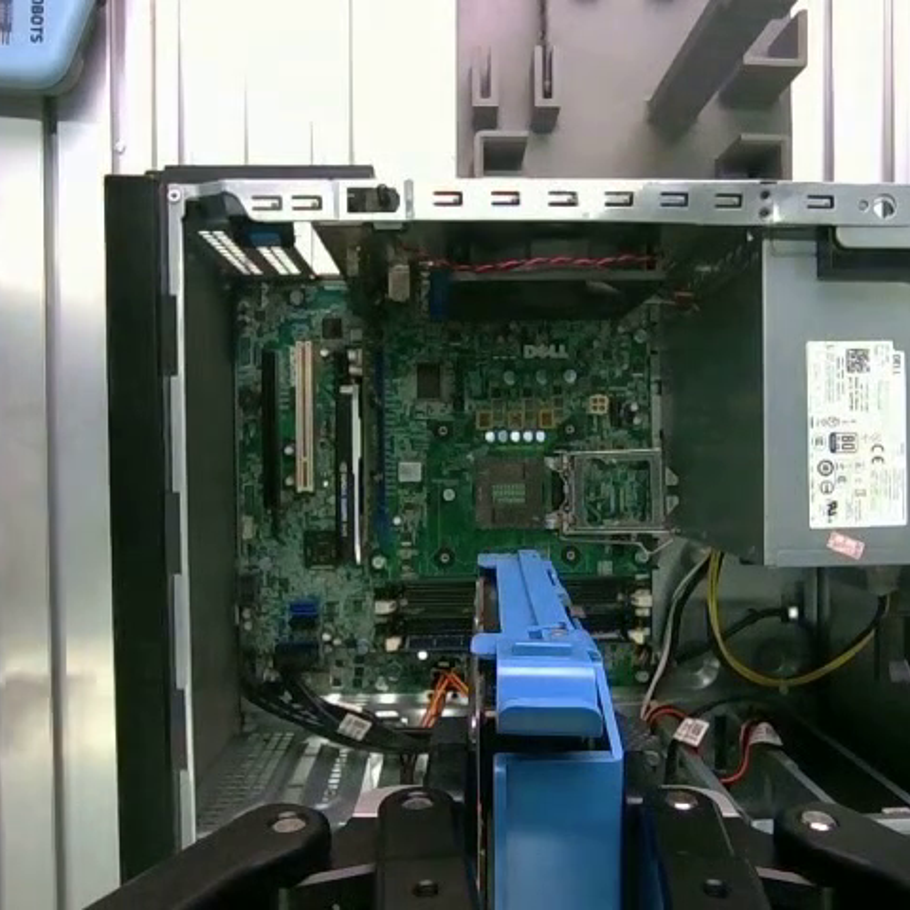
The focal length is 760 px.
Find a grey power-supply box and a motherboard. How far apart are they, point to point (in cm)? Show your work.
Grey power-supply box: pixel (804, 444), depth ~ 31.2 cm
Motherboard: pixel (412, 444), depth ~ 44.3 cm
Difference across the image ~ 17.6 cm
Depth difference = 44.3 - 31.2 = 13.1 cm
Distance = sqrt(difference across the image**2 + depth difference**2) = sqrt(17.6**2 + 13.1**2) = 21.9 cm
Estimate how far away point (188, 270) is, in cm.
30.1
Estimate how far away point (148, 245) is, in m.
0.28
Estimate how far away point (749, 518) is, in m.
0.33
